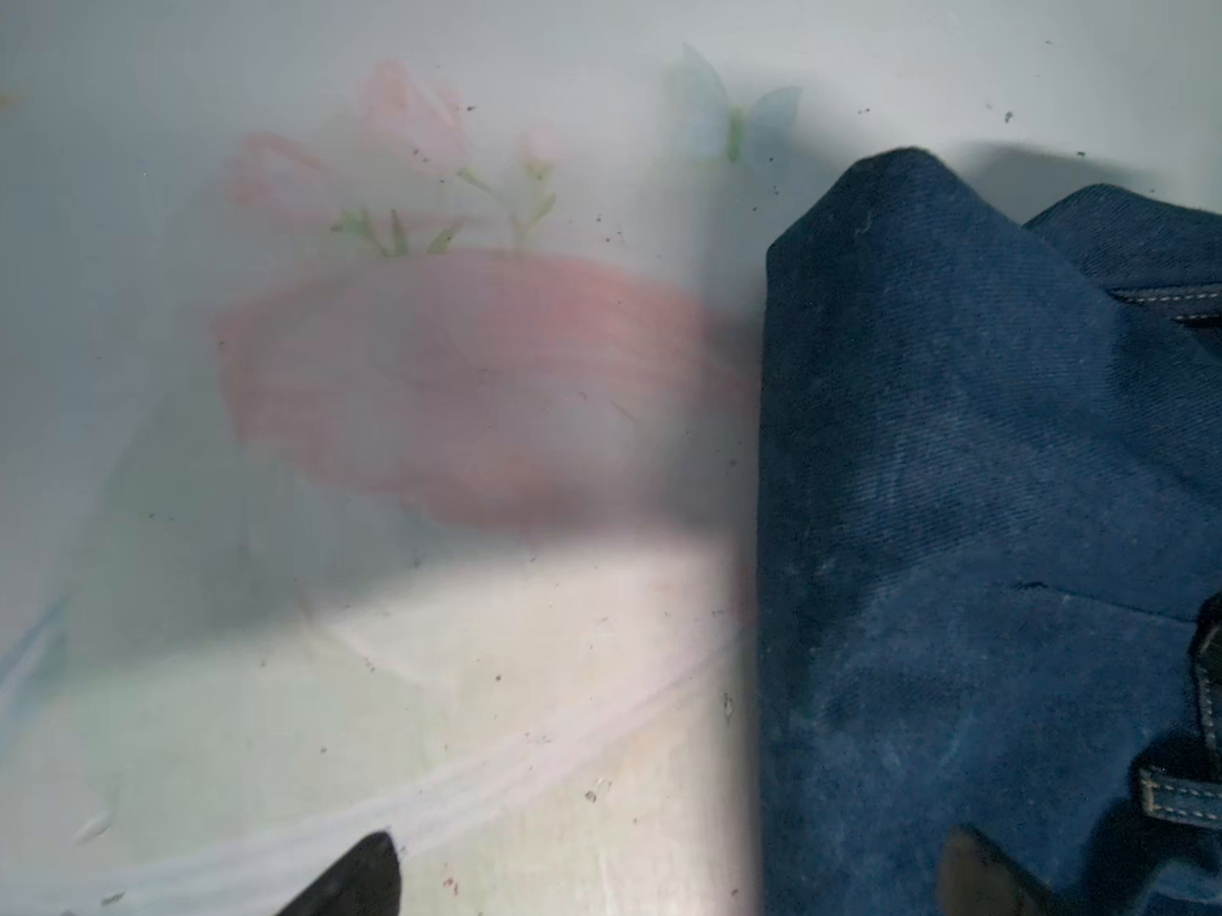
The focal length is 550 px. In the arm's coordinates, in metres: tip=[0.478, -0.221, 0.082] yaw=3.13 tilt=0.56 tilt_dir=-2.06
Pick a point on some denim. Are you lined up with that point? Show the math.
Denim: at (1006, 508)
Going straight down, the gripper lands at: (597, 717)
Offset right in the picture ≈ 0.090 m
Offset up in the picture ≈ 0.056 m
Picture right, in the arm's axes = (cos(yaw), sin(yaw)) = (cos(3.13), sin(3.13)) = (-1.000, 0.012)
Picture up, in the arm's axes = (-sin(yaw), cos(yaw)) = (-0.012, -1.000)
Move = offset right · picture right + offset up · picture up = 0.090 · (-1.000, 0.012) + 0.056 · (-0.012, -1.000) = (-0.091, -0.055) m
Goal = tip + move = (0.478, -0.221) + (-0.091, -0.055) = (0.387, -0.276) m
Length of the move = √((-0.091)² + (-0.055)²) = 0.106 m
Lined up (within 0.02 m)? 0.106 ≥ 0.02, so no
